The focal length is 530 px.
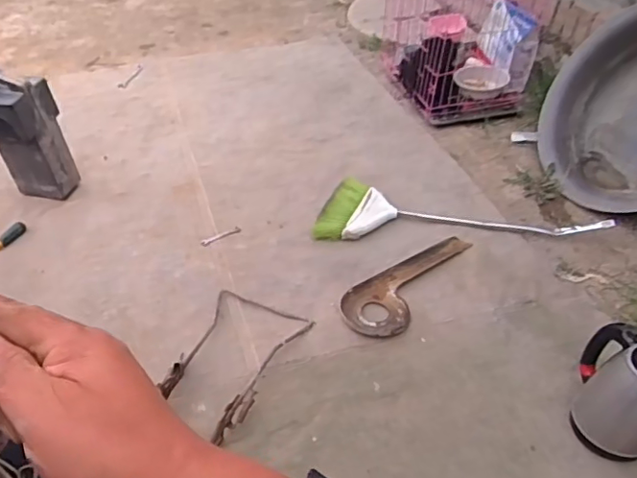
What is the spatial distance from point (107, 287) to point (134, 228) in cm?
21.2

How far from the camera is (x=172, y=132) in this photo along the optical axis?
1.97 metres

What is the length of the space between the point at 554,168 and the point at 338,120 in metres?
0.74

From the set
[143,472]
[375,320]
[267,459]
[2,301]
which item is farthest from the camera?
[375,320]

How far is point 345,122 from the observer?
1.96 m

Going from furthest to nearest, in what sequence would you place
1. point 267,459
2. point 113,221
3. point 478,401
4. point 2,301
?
1. point 113,221
2. point 478,401
3. point 267,459
4. point 2,301

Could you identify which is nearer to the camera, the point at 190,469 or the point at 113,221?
the point at 190,469

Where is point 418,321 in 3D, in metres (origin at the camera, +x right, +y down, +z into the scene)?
(0.235, 0.197, 1.256)

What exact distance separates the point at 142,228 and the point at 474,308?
92.0cm

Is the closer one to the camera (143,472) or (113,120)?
(143,472)

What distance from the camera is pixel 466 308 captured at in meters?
1.30

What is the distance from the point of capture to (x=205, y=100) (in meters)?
2.20

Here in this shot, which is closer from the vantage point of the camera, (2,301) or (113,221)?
(2,301)

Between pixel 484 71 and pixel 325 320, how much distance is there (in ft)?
4.06

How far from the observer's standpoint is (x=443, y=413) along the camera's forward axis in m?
1.07

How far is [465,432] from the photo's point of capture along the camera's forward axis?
1.03 metres

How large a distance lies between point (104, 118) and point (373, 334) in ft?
4.50

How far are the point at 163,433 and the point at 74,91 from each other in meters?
2.23

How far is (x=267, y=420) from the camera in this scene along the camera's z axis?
1.06 m

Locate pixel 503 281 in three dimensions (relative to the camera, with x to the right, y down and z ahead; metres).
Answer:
(0.469, 0.115, 1.383)

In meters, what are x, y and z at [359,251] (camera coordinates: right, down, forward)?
(0.109, 0.041, 1.470)

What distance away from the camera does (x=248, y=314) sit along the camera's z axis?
126.5 cm

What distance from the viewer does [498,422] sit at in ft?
3.45
